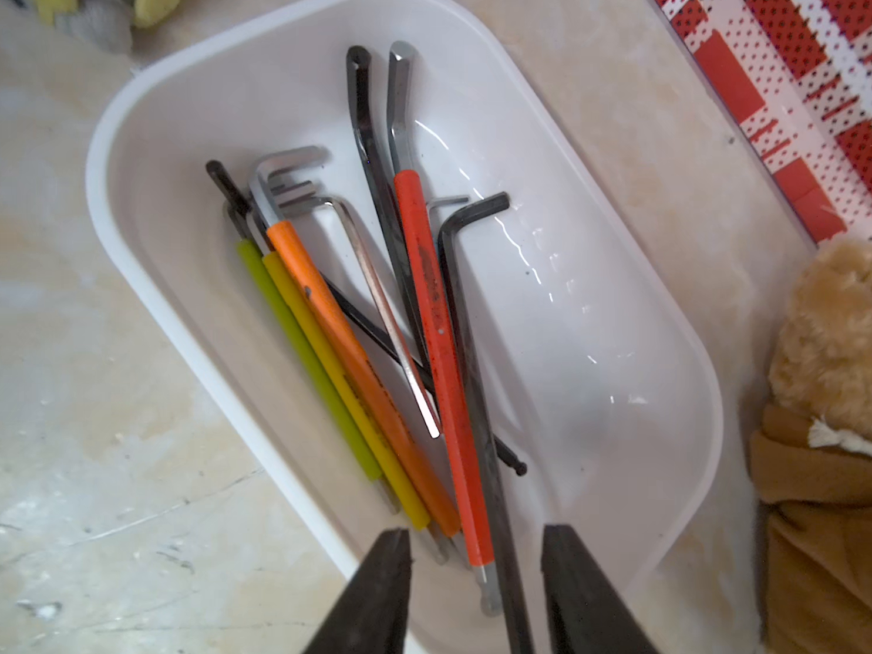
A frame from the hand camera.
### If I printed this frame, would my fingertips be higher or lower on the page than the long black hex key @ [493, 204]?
Lower.

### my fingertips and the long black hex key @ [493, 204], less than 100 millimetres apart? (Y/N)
N.

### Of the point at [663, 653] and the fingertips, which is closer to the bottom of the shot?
The point at [663, 653].

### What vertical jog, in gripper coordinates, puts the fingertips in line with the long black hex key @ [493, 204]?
50 millimetres up.

